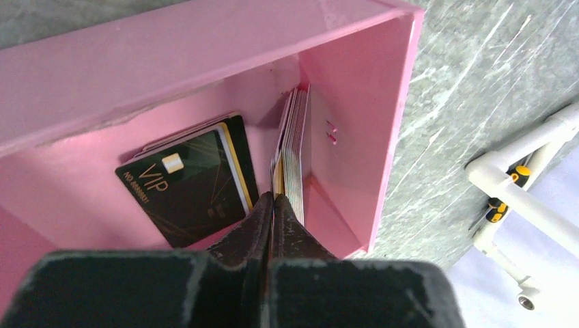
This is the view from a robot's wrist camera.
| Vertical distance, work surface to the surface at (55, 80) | 4.1 cm |
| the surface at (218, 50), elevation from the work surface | 5.6 cm |
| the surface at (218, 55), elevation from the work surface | 5.9 cm |
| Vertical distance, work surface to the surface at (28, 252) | 1.6 cm |
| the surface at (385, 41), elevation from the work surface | 6.4 cm |
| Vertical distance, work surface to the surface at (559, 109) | 0.0 cm |
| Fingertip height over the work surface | 5.3 cm |
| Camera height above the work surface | 14.1 cm |
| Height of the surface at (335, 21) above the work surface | 6.2 cm |
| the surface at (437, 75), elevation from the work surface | 0.0 cm |
